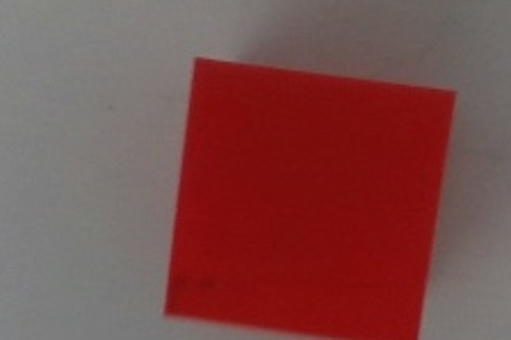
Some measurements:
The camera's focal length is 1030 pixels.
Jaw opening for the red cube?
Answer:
roughly 4.7 cm
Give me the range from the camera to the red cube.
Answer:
roughly 19.0 cm
